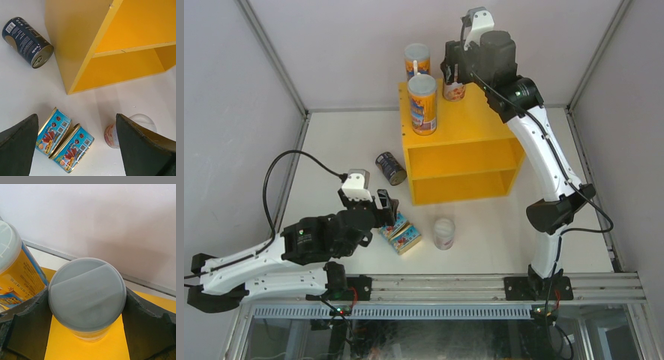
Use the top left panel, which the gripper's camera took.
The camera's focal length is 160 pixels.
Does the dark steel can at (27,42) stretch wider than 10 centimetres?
No.
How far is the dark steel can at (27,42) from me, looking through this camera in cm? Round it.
37 centimetres.
